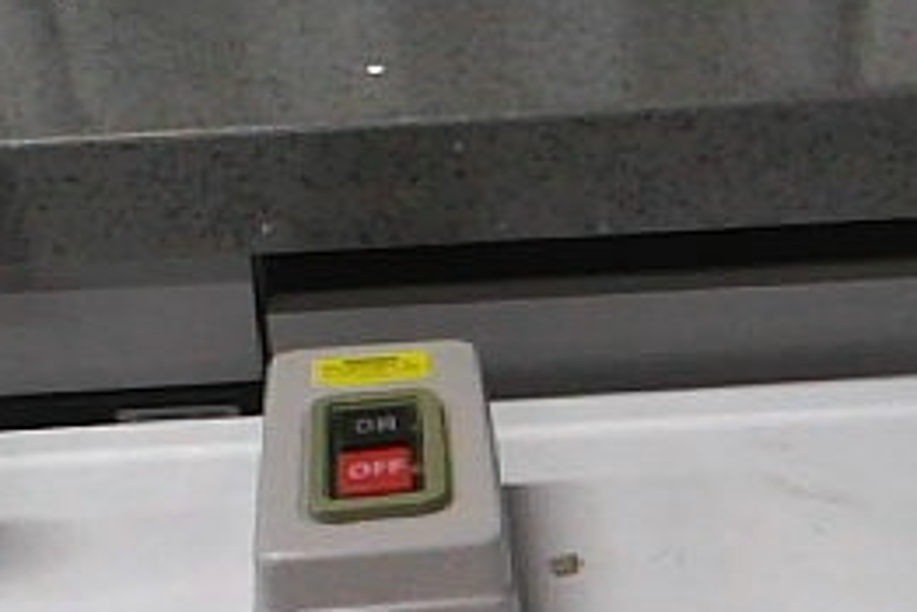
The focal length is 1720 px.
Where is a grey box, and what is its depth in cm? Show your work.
Position in the image: (386, 519)
Edge pixels: (254, 547), (510, 503)
Span in the image = √((510 - 254)² + (547 - 503)²) = 260 px
Real span ≈ 5.8 cm
Depth = focal length · real span / span in the image = 1720 · 5.8 / 260 = 38.4 cm
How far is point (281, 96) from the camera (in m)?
0.51
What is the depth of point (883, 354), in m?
0.53
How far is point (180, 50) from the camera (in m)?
0.56
